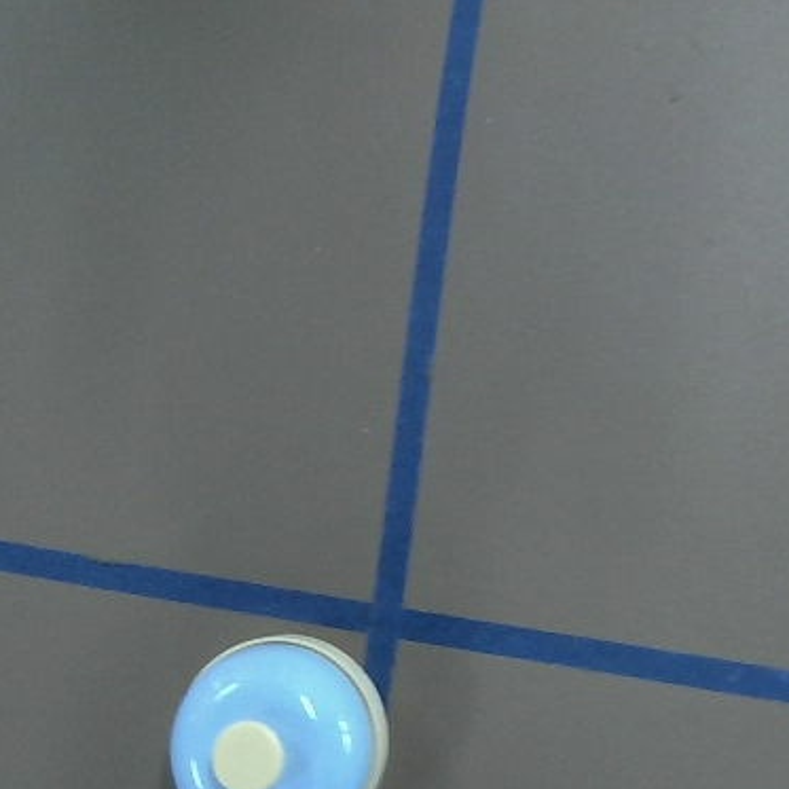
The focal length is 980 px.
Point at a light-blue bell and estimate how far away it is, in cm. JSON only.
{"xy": [278, 751], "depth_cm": 26.6}
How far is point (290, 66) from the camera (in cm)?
33.7
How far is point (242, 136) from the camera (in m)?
0.335
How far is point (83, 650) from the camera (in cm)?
31.9
